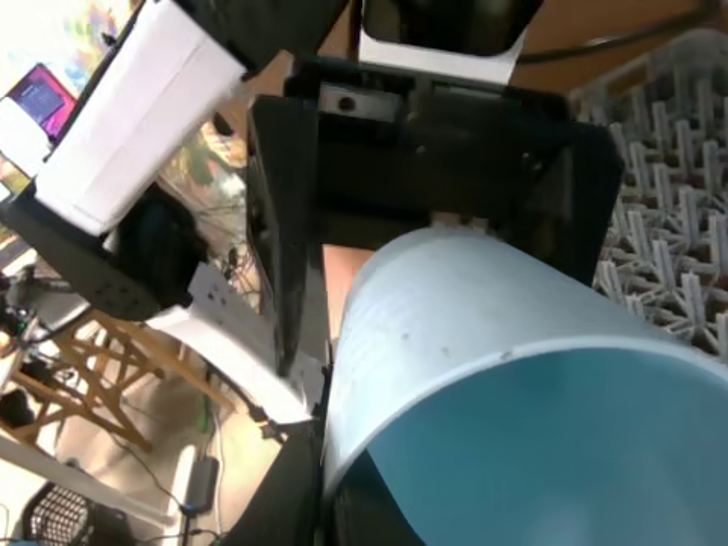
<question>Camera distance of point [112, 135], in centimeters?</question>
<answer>26.9 cm</answer>
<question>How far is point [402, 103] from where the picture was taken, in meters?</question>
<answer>0.169 m</answer>
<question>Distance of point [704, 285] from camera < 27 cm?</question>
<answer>No</answer>
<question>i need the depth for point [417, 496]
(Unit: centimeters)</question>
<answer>12.4 cm</answer>
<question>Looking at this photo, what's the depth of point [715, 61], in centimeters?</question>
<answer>70.8 cm</answer>
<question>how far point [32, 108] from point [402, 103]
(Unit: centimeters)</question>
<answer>297.2 cm</answer>
